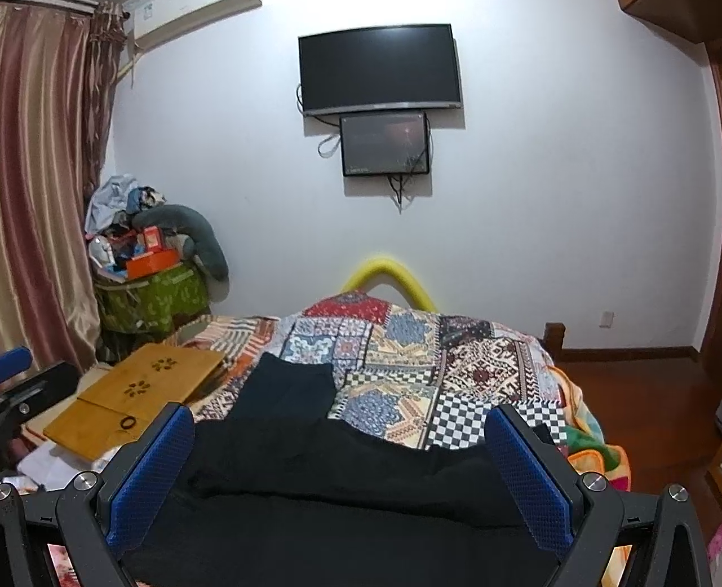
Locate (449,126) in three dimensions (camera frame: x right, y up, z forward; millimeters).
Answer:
(412, 766, 1436)

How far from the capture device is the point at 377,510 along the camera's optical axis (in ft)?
1.170

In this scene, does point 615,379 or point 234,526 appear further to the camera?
point 615,379

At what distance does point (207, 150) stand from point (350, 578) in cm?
193.2

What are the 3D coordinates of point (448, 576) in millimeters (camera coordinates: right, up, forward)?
(98, -289, 265)

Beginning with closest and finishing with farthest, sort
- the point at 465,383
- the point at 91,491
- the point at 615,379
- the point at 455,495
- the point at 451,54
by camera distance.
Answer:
the point at 91,491
the point at 455,495
the point at 465,383
the point at 451,54
the point at 615,379

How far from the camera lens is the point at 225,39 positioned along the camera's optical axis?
1.436 metres

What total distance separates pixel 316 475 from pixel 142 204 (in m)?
1.756

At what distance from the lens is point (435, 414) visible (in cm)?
56.8

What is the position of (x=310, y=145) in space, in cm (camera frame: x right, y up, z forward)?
(-23.3, 71.8, 157.6)

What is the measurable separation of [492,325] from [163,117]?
201.1 cm

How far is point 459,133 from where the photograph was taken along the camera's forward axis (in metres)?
1.440

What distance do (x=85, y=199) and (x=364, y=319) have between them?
184.3 centimetres

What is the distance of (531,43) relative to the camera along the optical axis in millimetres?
1209

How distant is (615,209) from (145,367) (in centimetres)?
210.2

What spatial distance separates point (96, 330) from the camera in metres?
1.460

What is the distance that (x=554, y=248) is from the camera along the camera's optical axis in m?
1.525

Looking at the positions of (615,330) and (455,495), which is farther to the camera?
(615,330)

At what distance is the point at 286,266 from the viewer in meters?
1.796

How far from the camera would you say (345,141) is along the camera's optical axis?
1.477 meters

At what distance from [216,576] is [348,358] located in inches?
24.07

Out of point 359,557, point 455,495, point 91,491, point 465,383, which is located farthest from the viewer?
point 465,383

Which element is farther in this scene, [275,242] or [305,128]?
[275,242]
